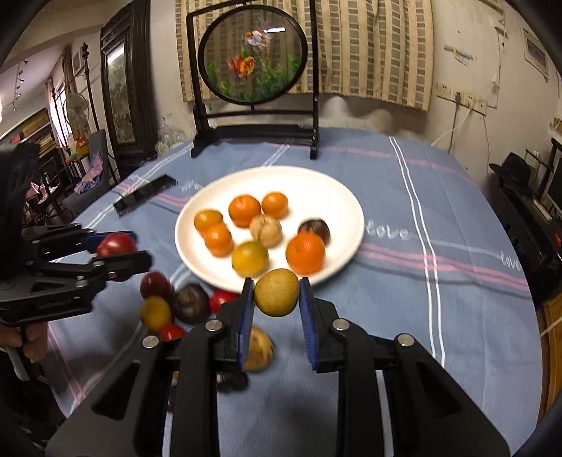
Q1. Tell me the distance from the camera to the surface at 267,78. Roughly is fine.
A1. approximately 18 in

Q2. Which is the more faraway one, the surface at 237,136 or the surface at 246,176?
A2. the surface at 237,136

Q3. Compute the depth difference, the surface at 368,109 minus the surface at 426,174. Roughly is fine.
A3. approximately 21 in

Q4. Please tell me the depth of the surface at 338,162 as seen from the camera. Roughly is fine.
A4. approximately 18 in

Q5. Distance from the surface at 237,136 to the surface at 267,78? Roughly is fine.
A5. approximately 7 in

Q6. How far is the surface at 363,172 from me, looking through this camera? Roughly is fine.
A6. approximately 16 in

